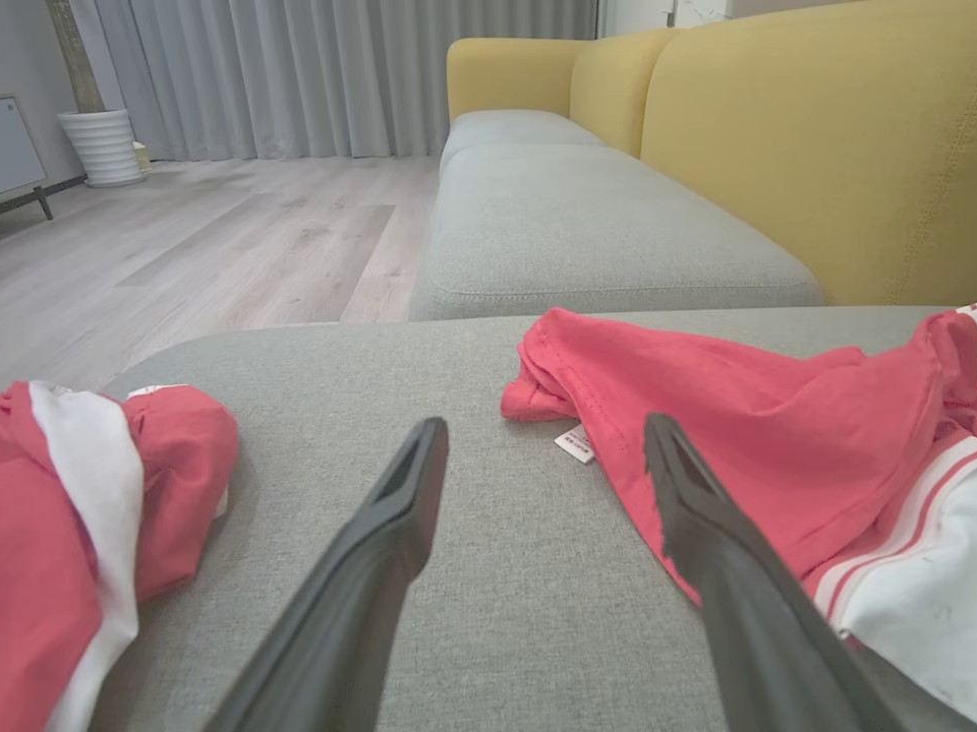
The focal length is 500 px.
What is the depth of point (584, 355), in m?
0.31
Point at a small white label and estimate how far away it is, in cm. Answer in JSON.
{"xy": [571, 440], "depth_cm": 29.2}
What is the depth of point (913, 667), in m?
0.17
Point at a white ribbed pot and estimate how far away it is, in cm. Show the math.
Pixel: (97, 130)
Edges: (77, 153), (133, 139)
Size in the image = sqrt((133 - 77)^2 + (153 - 139)^2) = 58 px
True size: about 28.1 cm
Distance from the camera = focal length * true size / size in the image = 500 * 28.1 / 58 = 242.2 cm
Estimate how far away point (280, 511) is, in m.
0.25
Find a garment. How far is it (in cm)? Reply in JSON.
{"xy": [933, 469], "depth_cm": 23.0}
